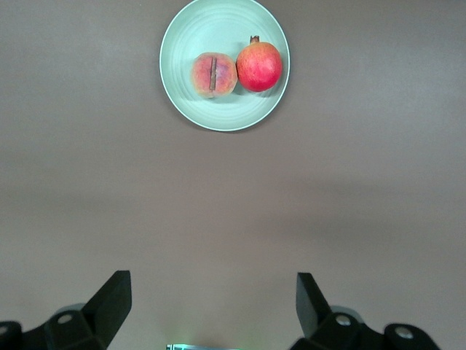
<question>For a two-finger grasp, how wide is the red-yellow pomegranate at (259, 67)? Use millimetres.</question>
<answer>76</answer>
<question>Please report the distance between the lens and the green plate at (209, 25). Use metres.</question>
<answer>0.493</answer>
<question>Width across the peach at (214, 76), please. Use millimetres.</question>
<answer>75</answer>
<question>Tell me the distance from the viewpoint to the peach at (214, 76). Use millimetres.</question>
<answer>450</answer>
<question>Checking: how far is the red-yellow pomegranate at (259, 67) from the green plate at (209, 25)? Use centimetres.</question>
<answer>13.2</answer>
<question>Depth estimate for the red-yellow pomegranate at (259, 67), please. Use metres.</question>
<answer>0.449</answer>
